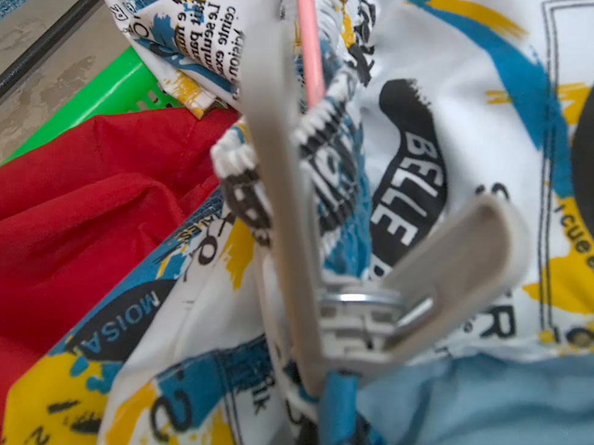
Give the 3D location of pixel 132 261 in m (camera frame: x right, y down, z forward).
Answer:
(-0.068, 0.014, 0.183)

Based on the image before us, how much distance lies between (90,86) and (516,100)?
0.197 m

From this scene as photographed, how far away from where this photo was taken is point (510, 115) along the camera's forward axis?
101mm

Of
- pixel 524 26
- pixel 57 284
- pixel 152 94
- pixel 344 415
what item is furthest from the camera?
pixel 152 94

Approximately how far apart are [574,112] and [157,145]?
0.166m

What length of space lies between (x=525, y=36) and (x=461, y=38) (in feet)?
0.058

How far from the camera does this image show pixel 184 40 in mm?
183

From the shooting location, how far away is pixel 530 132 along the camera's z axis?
99 mm

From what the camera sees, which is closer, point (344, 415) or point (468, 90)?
point (344, 415)

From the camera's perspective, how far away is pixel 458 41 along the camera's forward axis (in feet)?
0.363

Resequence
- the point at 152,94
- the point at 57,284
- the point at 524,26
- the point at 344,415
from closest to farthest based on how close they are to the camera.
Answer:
the point at 344,415
the point at 524,26
the point at 57,284
the point at 152,94

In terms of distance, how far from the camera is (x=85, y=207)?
17.3 centimetres

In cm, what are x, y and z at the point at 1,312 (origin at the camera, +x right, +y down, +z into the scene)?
(-11.0, 3.0, 17.2)

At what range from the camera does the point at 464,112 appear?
0.341 feet

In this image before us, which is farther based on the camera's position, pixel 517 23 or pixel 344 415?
pixel 517 23

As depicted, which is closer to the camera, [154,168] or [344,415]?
[344,415]

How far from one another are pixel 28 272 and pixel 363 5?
162 mm

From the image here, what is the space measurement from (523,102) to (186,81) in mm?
156

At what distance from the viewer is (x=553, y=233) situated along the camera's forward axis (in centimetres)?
9.3

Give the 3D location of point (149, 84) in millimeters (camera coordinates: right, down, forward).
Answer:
(-77, -69, 216)

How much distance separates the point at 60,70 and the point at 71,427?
0.327 meters

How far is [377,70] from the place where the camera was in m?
0.127

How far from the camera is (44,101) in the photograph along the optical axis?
0.341 m
